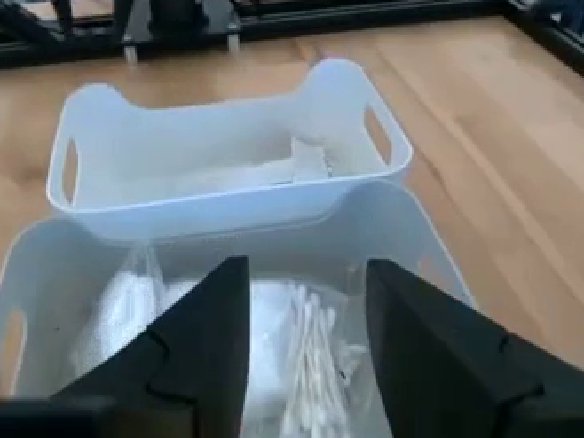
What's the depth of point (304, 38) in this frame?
61.4 centimetres.
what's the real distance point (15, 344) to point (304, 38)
~45.1 centimetres
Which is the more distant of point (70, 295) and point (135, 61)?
The farther one is point (135, 61).
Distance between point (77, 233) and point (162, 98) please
About 27.0 centimetres apart.
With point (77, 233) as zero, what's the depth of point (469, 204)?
Point (469, 204) is farther by 12.5 centimetres.
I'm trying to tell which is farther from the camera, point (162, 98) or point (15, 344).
My answer is point (162, 98).
